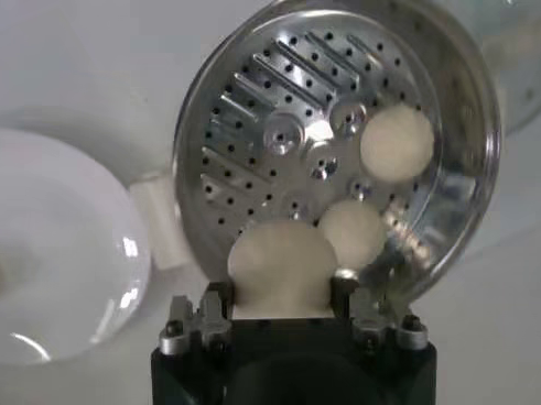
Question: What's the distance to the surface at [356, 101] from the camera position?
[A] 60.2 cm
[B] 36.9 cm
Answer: B

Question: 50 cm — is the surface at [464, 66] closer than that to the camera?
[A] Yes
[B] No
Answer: A

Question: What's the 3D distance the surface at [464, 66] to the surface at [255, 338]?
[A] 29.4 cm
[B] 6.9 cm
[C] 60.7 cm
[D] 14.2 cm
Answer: A

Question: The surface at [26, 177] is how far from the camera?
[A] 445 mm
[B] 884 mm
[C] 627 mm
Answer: A

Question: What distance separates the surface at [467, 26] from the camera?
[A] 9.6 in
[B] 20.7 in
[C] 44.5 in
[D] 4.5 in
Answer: B

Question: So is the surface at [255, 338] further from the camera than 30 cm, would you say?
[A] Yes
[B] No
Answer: B

